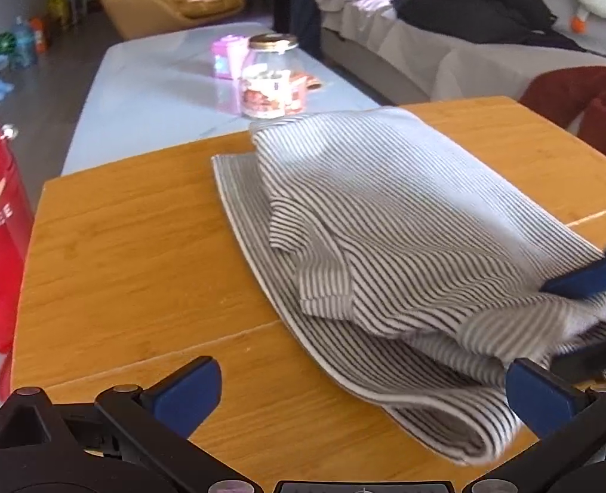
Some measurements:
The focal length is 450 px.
Depth of the wooden table @ <134, 241> from the viewer (cm)? Digits only.
Answer:
32.0
The surface at <42, 12> — depth (cm)? Digits only.
Answer:
392.9
what depth is the surface at <489, 258> at
Give it in cm. Digits only.
Answer:
24.6
is the surface at <228, 276> behind the surface at <304, 287> depth-wise
Answer:
Yes
Check whether the distance from the camera to the surface at <590, 310> is below 40 centimeters.
Answer:
Yes
From the camera, how far is the surface at <83, 151> (cm)? Digits only.
Answer:
71.3
Where along the depth axis is the surface at <130, 320>, counting from the camera (cm)? Digits only.
Answer:
25.9
